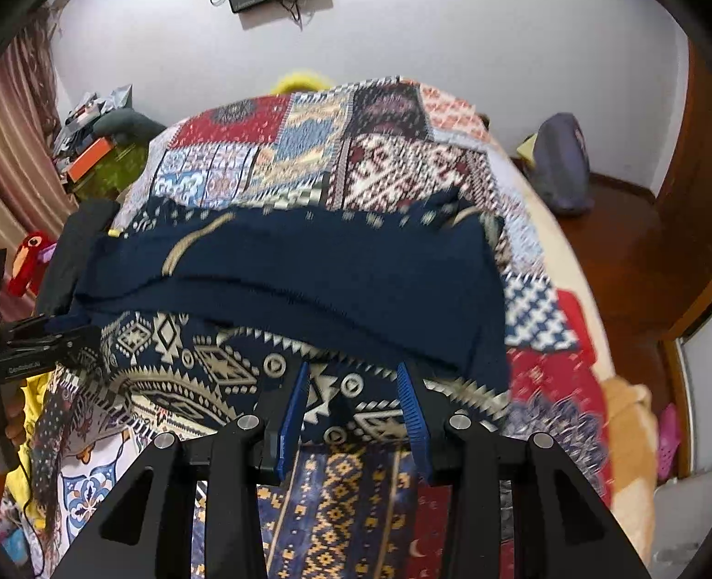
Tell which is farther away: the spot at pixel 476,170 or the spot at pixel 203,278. The spot at pixel 476,170
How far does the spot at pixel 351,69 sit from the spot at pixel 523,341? 49.5 inches
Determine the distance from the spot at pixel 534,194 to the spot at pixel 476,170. 4.1 inches
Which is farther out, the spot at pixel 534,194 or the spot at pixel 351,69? The spot at pixel 351,69
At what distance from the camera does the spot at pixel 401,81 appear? 19.1 inches
